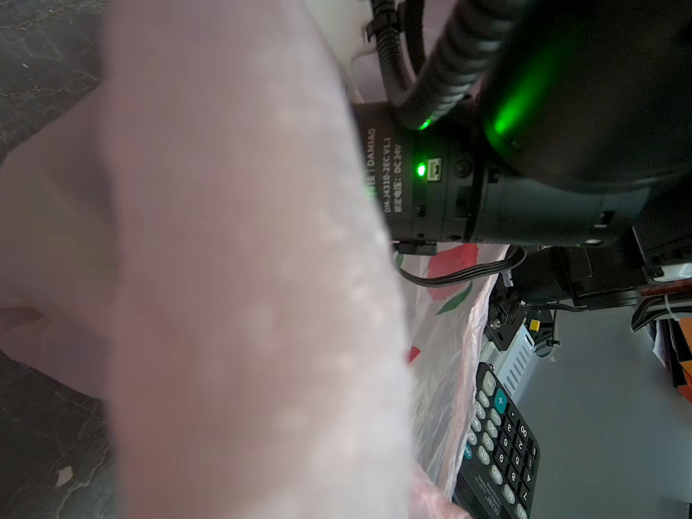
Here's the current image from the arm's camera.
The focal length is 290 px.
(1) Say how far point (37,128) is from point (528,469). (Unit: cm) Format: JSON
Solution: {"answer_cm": 51.2}
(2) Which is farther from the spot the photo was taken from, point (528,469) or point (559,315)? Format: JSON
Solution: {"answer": "point (559,315)"}
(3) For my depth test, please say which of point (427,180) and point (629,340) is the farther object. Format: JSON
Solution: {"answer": "point (629,340)"}
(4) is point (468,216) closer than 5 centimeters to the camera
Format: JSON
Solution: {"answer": false}
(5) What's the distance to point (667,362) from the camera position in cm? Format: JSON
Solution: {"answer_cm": 60.2}
